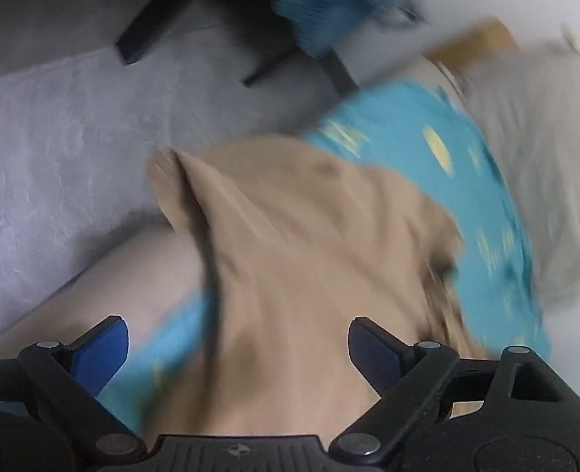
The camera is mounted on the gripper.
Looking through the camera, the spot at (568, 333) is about 46.4 in away.
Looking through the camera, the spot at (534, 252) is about 37.0 in away.
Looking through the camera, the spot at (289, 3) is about 32.3 in away.
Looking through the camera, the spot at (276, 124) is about 41.0 in away.
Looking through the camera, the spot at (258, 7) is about 44.1 in away.
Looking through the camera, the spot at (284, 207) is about 13.1 in away.
